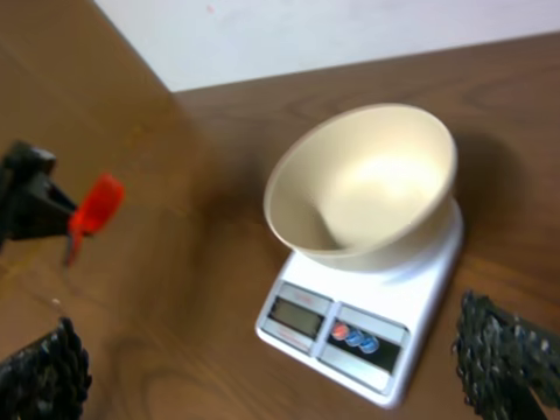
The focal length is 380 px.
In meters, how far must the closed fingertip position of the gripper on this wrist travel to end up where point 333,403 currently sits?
0.266

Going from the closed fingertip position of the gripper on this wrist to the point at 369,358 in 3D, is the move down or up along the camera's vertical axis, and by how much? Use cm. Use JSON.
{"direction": "down", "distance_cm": 8.7}

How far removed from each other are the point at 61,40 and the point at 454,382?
0.985 metres

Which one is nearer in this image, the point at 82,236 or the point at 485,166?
the point at 82,236

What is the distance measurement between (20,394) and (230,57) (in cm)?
80.2

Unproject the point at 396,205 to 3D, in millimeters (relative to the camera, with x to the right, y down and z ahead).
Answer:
(110, -4, 368)

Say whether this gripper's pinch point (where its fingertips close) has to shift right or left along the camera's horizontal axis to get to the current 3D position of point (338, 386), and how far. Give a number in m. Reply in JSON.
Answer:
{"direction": "right", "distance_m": 0.056}

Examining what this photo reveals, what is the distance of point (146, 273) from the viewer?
570 millimetres

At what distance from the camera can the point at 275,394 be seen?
0.350 m

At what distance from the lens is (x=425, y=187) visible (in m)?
0.358

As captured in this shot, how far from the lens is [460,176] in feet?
1.306

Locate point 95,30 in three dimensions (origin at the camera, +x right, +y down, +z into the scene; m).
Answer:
(-0.446, -0.432, 0.880)

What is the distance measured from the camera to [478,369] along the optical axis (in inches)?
3.19

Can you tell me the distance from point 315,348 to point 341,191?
0.161m

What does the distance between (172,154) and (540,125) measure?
0.630m

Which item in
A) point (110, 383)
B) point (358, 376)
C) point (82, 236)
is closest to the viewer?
point (358, 376)

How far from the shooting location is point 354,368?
31.5 centimetres

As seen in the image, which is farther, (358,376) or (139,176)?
(139,176)

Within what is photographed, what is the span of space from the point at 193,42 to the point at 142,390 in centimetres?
68.9

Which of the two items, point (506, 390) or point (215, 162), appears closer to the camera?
point (506, 390)

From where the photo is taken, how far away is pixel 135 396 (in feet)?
1.418

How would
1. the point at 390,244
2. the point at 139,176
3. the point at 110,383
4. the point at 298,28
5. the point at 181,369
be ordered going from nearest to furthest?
the point at 390,244, the point at 181,369, the point at 110,383, the point at 298,28, the point at 139,176

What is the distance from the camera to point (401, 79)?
546 mm

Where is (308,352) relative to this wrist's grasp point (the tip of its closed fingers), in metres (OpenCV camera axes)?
(0.031, 0.095, 0.249)

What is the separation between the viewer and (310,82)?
673 mm

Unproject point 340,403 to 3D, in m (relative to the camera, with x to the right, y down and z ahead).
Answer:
(0.050, 0.161, 0.319)

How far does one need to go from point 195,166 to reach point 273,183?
36.2 centimetres
